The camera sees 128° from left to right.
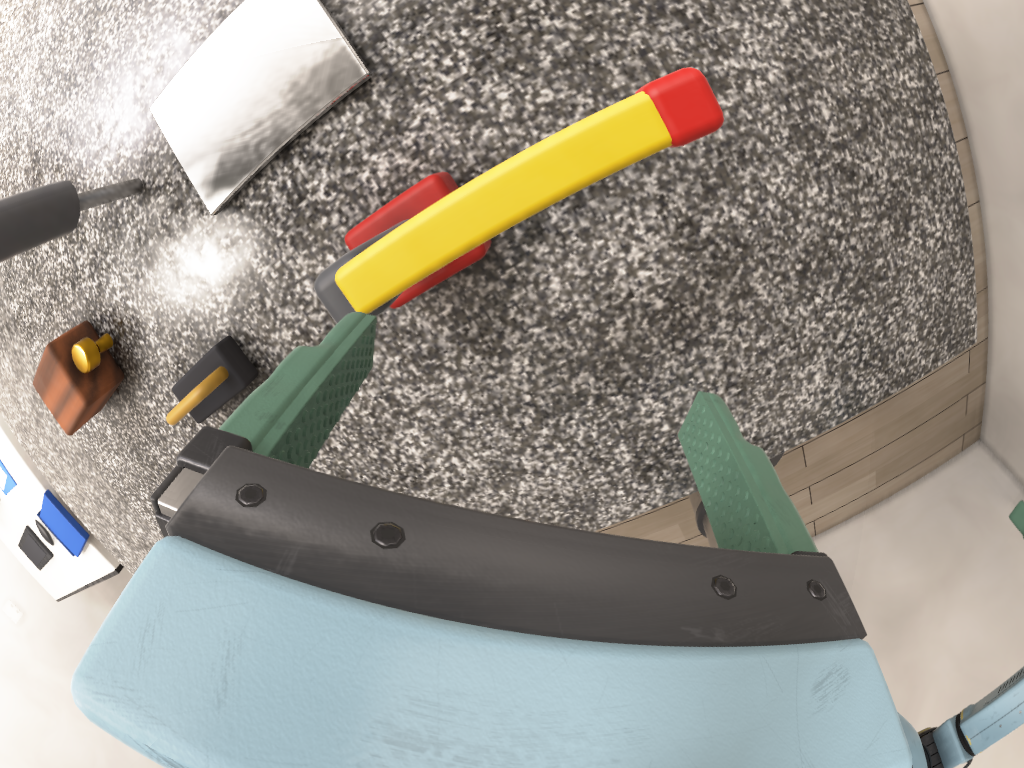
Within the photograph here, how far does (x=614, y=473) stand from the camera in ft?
1.676

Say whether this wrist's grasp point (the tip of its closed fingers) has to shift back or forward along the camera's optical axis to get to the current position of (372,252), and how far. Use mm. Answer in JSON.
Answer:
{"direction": "forward", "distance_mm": 69}

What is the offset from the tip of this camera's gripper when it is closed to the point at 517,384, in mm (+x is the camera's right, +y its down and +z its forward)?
(-3, 2, 311)

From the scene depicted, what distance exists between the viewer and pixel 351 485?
0.209 feet

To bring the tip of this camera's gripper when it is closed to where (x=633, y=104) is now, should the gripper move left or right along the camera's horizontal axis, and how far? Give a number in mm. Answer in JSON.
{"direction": "right", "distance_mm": 47}

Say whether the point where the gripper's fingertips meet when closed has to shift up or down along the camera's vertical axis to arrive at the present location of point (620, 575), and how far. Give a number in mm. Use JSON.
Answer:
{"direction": "down", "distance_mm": 29}

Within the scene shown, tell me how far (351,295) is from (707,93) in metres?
0.206

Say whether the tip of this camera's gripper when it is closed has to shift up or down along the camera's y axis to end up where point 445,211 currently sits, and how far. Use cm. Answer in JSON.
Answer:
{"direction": "up", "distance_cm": 8.1}

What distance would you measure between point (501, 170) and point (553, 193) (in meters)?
0.027

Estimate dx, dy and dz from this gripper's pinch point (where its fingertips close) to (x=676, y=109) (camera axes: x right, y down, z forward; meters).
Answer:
(0.067, -0.124, 0.023)

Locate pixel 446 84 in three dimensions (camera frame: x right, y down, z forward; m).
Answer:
(-0.055, -0.252, 0.328)

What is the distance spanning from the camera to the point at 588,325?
427mm

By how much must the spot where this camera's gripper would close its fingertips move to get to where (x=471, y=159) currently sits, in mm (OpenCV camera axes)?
(-43, -190, 207)

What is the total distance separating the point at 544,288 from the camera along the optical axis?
1.354 feet

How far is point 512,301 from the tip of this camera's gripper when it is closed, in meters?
0.279

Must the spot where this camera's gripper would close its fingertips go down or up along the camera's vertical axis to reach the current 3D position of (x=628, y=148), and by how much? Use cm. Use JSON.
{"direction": "up", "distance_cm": 10.7}

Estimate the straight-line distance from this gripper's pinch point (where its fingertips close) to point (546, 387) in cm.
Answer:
31.1

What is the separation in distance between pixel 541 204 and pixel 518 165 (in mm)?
22

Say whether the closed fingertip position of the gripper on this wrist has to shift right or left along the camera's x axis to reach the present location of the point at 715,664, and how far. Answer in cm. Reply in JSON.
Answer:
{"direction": "right", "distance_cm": 1.8}

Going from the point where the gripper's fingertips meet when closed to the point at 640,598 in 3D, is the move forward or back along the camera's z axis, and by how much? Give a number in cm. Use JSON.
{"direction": "back", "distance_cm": 9.6}
